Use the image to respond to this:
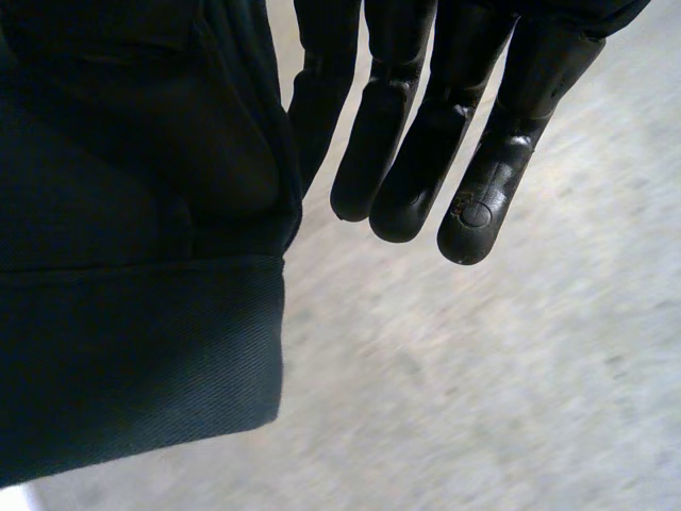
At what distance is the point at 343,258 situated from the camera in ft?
2.261

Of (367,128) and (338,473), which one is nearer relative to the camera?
(367,128)

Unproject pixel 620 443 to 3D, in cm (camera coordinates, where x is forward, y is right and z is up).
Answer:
(62.2, 42.6, -28.7)

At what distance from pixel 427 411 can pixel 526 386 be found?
15.9cm

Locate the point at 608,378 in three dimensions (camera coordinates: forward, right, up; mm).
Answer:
(645, 422, -197)

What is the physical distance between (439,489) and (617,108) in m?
0.730

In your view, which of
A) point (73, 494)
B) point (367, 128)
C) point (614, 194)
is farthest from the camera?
point (614, 194)

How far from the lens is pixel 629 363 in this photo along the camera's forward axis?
25.62 inches

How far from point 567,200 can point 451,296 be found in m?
0.270

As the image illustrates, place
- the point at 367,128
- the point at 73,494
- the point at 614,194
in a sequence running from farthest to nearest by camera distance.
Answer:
the point at 614,194 → the point at 73,494 → the point at 367,128

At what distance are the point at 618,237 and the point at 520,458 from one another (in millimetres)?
397

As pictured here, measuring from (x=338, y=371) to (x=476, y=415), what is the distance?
0.217 metres

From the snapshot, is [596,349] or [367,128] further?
[596,349]

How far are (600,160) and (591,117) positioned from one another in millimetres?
86

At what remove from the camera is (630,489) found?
0.608 m

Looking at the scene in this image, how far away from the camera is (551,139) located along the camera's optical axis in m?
0.748

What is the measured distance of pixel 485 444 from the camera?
62.1cm

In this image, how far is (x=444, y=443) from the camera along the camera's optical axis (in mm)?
620

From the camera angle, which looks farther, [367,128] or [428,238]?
[428,238]

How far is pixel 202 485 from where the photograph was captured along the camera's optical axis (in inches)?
23.91

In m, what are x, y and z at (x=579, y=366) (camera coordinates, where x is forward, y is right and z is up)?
(0.650, 0.379, -0.179)

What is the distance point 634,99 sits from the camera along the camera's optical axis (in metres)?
0.770

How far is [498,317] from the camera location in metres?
0.668
